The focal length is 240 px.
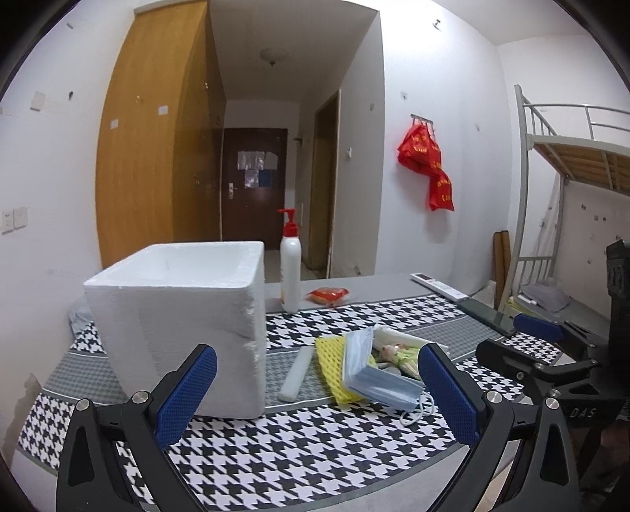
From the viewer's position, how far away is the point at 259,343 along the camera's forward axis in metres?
0.229

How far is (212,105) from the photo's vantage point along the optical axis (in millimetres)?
2027

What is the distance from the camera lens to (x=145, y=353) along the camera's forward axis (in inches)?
7.03

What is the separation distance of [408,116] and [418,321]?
4.809 feet

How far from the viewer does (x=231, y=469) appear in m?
0.162

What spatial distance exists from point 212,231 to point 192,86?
1.888m

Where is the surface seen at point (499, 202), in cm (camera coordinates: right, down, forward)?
(172.9, -68.1, 175.1)

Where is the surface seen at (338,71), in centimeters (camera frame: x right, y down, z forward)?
(21.7, -201.4, 178.7)

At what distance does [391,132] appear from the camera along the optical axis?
1294 millimetres

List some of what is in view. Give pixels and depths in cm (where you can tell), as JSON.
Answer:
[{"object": "yellow foam net", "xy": [329, 364]}, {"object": "bunk bed", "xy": [571, 158]}, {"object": "white foam stick", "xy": [295, 372], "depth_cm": 29.7}, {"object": "open white foam box", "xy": [177, 327], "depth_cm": 17.6}]

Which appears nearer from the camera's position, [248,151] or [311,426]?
[311,426]

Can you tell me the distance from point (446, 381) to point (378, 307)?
441 millimetres

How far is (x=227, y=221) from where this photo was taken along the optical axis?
3646 mm

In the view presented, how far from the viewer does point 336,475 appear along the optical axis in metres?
0.165

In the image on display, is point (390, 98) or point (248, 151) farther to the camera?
point (248, 151)

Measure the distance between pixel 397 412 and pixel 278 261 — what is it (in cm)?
325.7

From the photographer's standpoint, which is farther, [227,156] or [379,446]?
[227,156]

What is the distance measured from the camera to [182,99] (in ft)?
3.350
